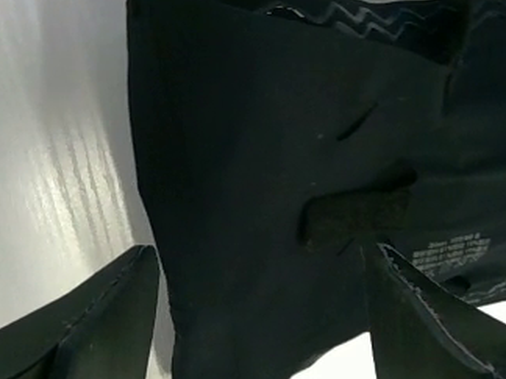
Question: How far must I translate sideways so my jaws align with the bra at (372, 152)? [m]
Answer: Right: 0.040 m

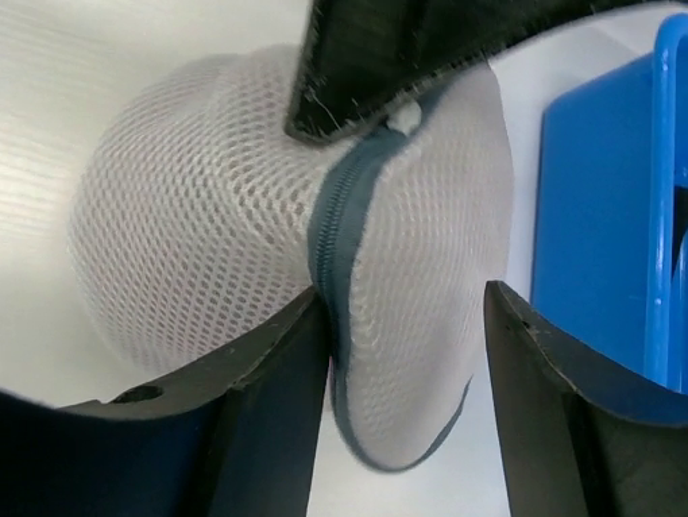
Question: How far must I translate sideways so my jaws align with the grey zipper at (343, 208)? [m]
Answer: Left: 0.015 m

